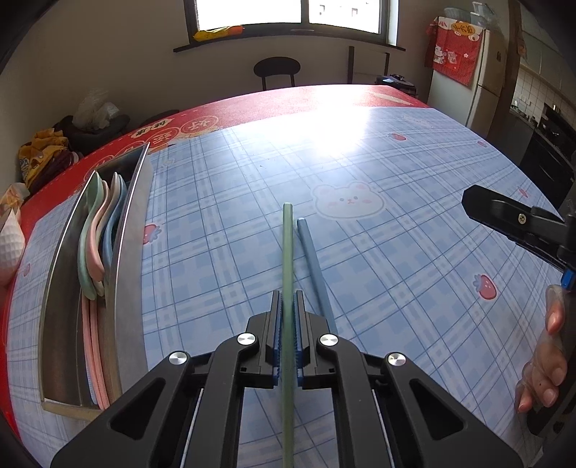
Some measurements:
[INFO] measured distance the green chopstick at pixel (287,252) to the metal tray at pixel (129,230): 124 millimeters.
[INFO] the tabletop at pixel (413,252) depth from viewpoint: 154 millimeters.
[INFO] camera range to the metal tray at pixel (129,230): 143 millimeters.
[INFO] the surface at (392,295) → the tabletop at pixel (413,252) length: 44 millimeters.
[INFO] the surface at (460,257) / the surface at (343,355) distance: 154 millimeters.
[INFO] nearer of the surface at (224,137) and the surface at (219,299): The surface at (219,299).
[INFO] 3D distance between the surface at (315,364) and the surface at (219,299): 88 millimeters.
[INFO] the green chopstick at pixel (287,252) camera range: 149 millimeters.
